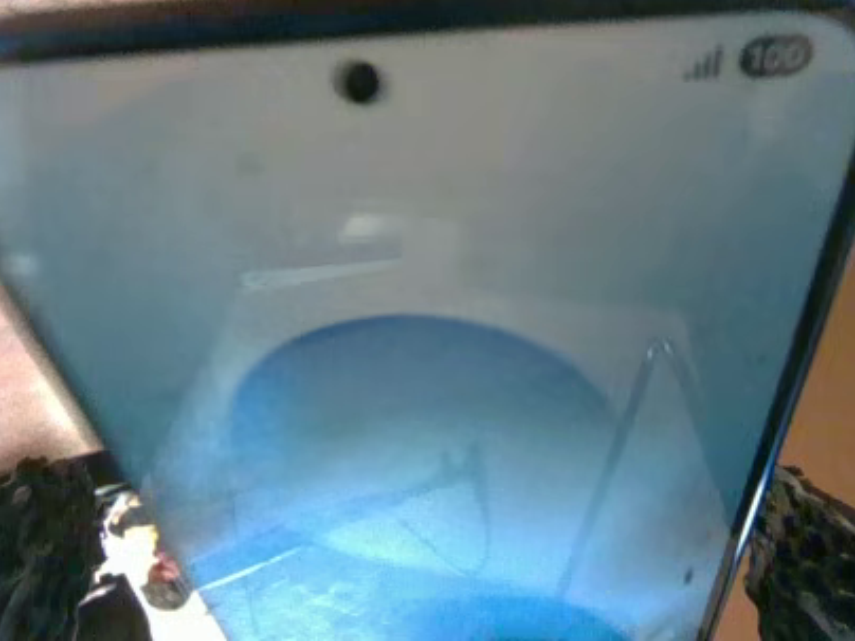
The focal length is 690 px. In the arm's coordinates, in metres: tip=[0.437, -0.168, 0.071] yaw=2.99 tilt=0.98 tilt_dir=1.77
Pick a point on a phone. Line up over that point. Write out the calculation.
Phone: pixel (532, 292)
Where the gripper would land: (206, 29)
Error right in the image: about 0.019 m
Error up in the image: about 0.036 m (measured parallel to the ground, though from here the point appears below the landing spot)
Image right, in the arm's axes = (cos(yaw), sin(yaw)) = (cos(2.99), sin(2.99)) = (-0.989, 0.151)
Image up, in the arm's axes = (-sin(yaw), cos(yaw)) = (-0.151, -0.989)
Move = error right * image right + error up * image up = 0.019 * (-0.989, 0.151) + 0.036 * (-0.151, -0.989) = (-0.024, -0.033) m
Goal = tip + move = (0.437, -0.168) + (-0.024, -0.033) = (0.413, -0.201) m
Length of the move = sqrt((-0.024)^2 + (-0.033)^2) = 0.041 m
Lined up before moving (within 0.02 m)? 0.041 >= 0.02, so no
